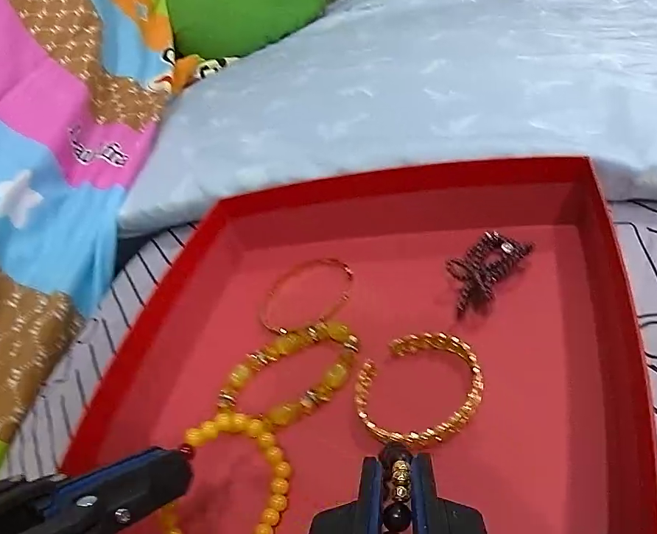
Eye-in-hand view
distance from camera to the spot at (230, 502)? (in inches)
The camera is 7.3 inches from the spot at (230, 502).

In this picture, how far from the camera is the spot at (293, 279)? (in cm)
It's about 29.1 centimeters away.

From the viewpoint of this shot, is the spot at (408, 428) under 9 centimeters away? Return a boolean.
False

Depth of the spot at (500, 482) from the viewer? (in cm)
Roughly 15.0 centimeters.

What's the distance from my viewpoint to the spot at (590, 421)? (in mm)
It's 154 millimeters away.

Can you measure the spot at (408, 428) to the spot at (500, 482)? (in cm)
It's about 4.7 centimeters.

